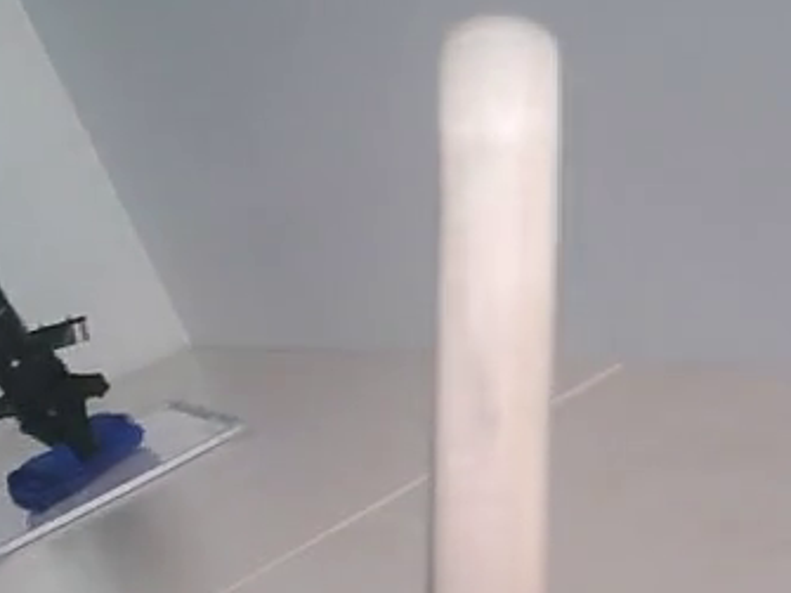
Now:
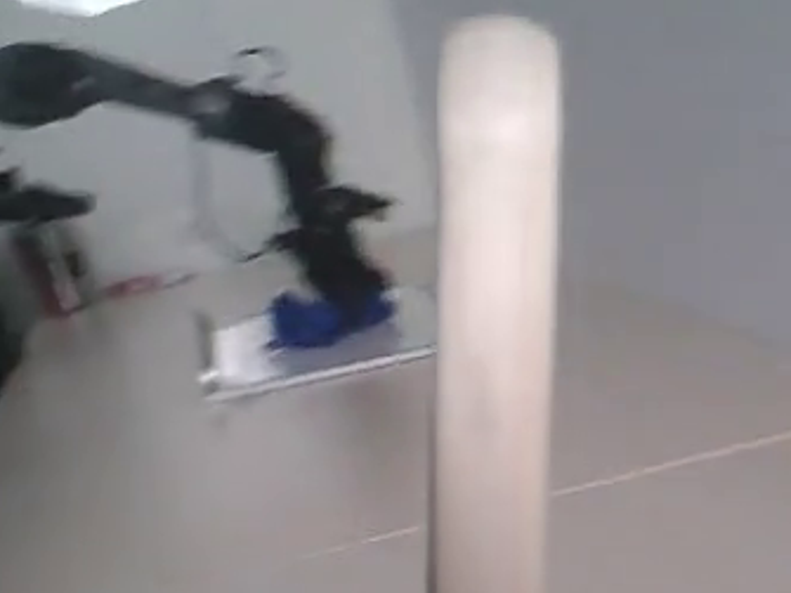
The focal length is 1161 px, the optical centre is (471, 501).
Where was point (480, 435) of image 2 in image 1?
moved
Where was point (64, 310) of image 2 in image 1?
out of view
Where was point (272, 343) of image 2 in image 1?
[20, 502]
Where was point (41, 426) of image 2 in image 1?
out of view
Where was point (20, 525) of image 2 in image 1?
out of view
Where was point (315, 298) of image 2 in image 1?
[53, 444]
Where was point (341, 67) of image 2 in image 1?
[41, 224]
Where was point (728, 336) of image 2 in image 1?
hidden
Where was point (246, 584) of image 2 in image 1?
out of view
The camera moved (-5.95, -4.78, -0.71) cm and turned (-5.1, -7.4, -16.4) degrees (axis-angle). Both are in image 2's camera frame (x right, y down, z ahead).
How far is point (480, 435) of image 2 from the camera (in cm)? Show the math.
In image 1: it moved, so can't triangulate
Depth ≈ 9.0 cm
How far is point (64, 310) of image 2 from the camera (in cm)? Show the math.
In image 1: out of view, so can't triangulate
Depth ≈ 181.8 cm
